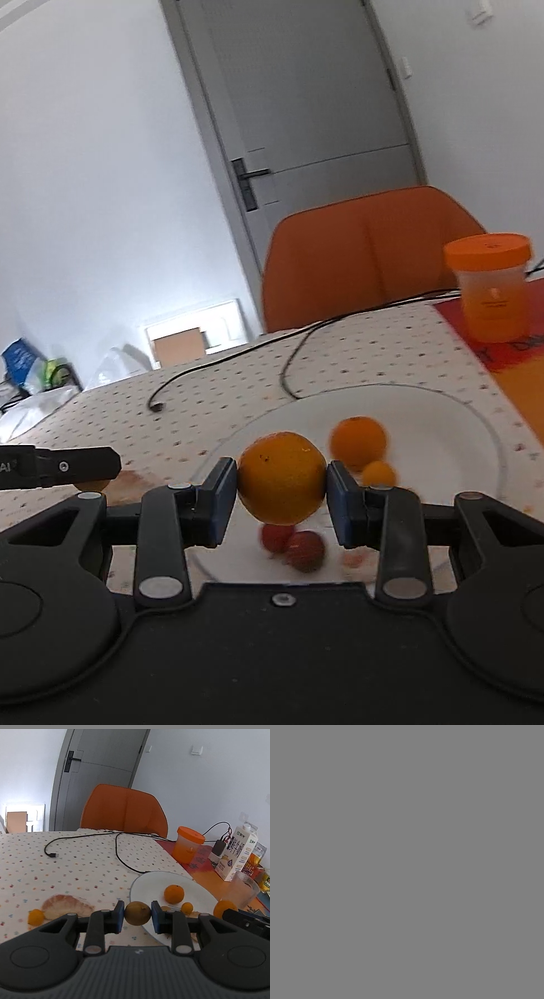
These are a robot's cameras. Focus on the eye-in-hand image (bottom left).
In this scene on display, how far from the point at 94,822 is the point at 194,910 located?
0.55 meters

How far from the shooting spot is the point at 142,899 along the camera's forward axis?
27.7 cm

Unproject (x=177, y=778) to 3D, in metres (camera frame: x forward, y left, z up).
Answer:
(1.075, -0.333, 0.688)

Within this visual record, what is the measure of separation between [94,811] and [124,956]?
67.2 centimetres

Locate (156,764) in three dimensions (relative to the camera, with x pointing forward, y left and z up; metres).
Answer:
(1.271, -0.198, 0.972)

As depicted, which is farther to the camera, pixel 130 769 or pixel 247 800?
pixel 130 769

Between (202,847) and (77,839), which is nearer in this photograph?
(77,839)

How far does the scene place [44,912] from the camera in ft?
0.65

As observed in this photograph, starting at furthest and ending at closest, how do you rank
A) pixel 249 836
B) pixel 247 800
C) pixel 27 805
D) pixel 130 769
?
pixel 130 769 → pixel 27 805 → pixel 247 800 → pixel 249 836

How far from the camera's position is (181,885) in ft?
1.12

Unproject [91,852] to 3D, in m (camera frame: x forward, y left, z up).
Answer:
(0.409, 0.118, 0.032)

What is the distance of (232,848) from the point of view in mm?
470

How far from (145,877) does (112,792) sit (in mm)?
561

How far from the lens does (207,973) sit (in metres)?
0.04

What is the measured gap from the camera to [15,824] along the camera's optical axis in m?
1.20

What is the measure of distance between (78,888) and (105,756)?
1588 millimetres

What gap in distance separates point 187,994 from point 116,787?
813mm

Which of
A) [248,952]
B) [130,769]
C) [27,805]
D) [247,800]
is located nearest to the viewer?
[248,952]

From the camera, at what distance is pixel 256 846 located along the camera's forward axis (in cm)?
58.8

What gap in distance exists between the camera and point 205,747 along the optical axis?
31.04 inches

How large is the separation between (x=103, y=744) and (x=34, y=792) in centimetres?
85.8

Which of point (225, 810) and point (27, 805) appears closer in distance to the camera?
point (225, 810)

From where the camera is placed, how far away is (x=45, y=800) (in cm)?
131.3
